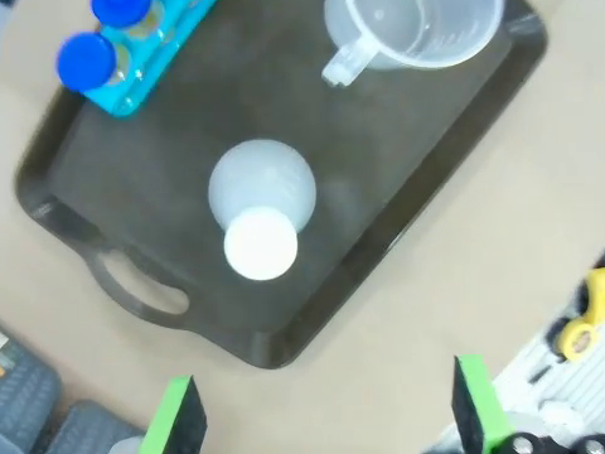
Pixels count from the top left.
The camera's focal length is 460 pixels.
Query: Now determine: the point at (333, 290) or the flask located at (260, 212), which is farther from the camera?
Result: the point at (333, 290)
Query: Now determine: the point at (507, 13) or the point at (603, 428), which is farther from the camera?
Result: the point at (603, 428)
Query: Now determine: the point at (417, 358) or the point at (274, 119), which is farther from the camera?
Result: the point at (417, 358)
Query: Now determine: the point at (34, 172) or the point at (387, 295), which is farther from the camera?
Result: the point at (387, 295)
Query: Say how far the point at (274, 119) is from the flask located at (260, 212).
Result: about 142 mm
